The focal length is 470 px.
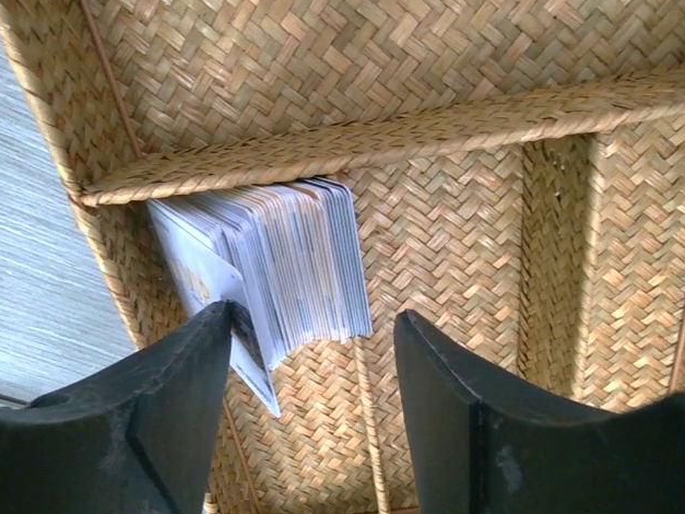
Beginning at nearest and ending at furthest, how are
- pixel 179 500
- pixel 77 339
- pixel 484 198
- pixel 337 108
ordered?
1. pixel 179 500
2. pixel 337 108
3. pixel 484 198
4. pixel 77 339

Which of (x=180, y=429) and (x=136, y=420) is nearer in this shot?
(x=136, y=420)

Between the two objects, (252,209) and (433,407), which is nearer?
(433,407)

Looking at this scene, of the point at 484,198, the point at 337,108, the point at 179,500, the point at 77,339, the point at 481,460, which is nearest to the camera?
the point at 481,460

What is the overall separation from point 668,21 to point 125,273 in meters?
0.231

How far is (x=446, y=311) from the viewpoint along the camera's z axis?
24.5 centimetres

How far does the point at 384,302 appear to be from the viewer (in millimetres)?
241

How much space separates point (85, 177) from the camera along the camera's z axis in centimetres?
15.0

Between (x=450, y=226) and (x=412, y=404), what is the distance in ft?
0.407

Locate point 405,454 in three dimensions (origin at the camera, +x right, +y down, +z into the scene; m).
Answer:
(0.038, 0.119, 0.286)

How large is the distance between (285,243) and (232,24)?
95mm

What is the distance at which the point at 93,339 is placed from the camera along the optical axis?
0.247 m

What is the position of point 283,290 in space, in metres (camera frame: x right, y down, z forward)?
(-0.019, 0.011, 0.155)

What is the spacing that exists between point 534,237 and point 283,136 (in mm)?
123

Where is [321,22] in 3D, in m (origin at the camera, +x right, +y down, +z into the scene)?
(-0.008, -0.092, 0.185)

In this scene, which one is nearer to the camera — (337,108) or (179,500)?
(179,500)

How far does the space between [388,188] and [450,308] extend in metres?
0.073

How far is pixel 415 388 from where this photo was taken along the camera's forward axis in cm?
11.3

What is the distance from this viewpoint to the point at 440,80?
19.6cm

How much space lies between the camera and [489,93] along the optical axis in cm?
19.9

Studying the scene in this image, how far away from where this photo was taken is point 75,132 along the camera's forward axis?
0.490ft

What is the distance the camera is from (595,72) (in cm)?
19.8

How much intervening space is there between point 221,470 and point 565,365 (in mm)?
180
